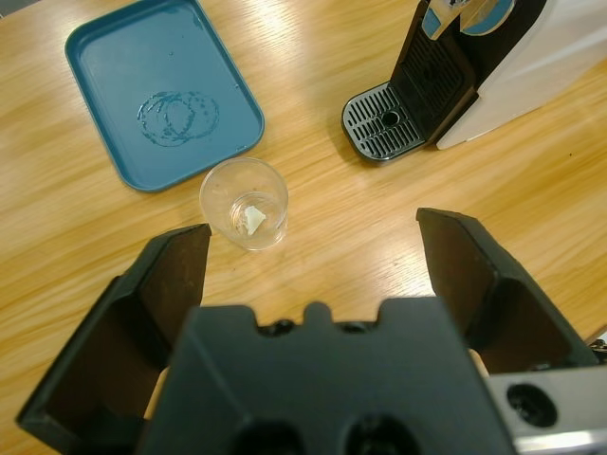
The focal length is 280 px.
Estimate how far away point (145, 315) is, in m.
0.08
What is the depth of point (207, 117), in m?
0.33
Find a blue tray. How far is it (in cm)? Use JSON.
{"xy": [162, 91], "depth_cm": 33.0}
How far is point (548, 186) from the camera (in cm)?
34.3
